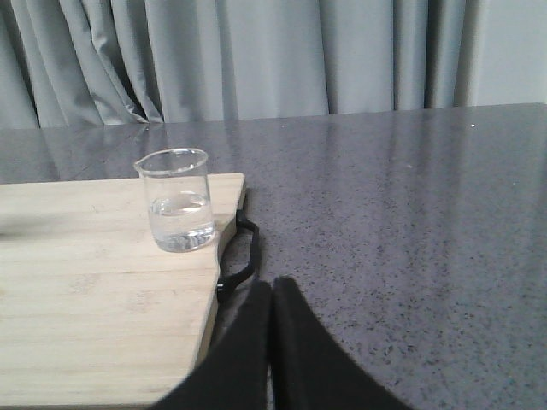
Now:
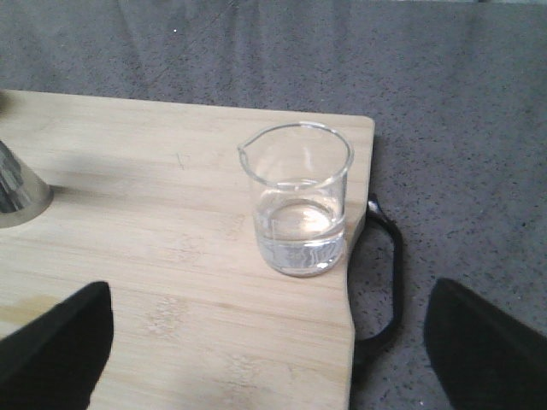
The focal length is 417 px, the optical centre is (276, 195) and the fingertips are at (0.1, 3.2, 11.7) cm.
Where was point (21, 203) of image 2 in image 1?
out of view
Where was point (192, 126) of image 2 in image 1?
[106, 190]
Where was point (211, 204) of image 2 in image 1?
[119, 227]
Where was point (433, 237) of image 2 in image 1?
[284, 232]
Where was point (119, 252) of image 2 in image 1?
[46, 259]
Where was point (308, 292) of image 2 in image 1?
[189, 257]
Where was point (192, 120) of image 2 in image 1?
[106, 187]
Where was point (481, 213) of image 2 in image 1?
[316, 217]
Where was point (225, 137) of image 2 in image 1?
[132, 193]
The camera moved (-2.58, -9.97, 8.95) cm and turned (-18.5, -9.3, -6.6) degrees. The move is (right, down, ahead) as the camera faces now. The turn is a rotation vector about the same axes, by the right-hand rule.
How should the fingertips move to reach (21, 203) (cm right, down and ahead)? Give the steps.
In image 1: out of view, so can't triangulate
Depth by eye ≈ 24.1 cm
Right of the camera ≈ -14.5 cm
Down from the camera ≈ 0.4 cm
From the fingertips = (right, down, depth) − fingertips = (-14.5, 0.4, 24.1) − (0.1, 3.2, 11.7) = (-14.6, -2.8, 12.4) cm
Between the fingers? no
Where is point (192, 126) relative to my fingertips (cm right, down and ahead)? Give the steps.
In image 1: (106, 190)
Lens distortion: small
With the camera's turn undone = (106, 190) rotated by (18.5, 9.3, 6.6) degrees = (182, 37)
Shift in y = 37 − 126 = -89 px
Pixels from centre = 37 − 195 = -158 px
Depth = (focal length × move down − pixels from centre × move ahead) ÷ shift = (417 × (-9.97) − (-158) × 8.95) ÷ (-89) = (-4157.49 − (-1414.1)) ÷ (-89) = -2743.39 ÷ (-89) = 30.8 cm
Right of the camera = (x − centre x) × depth ÷ focal length = (192 − 276) × 30.8 ÷ 417 = -6.2 cm
Down from the camera = (y − centre y) × depth ÷ focal length = (126 − 195) × 30.8 ÷ 417 = -5.1 cm
From the fingertips = (right, down, depth) − fingertips = (-6.2, -5.1, 30.8) − (0.1, 3.2, 11.7) = (-6.3, -8.3, 19.1) cm
Between the fingers? no
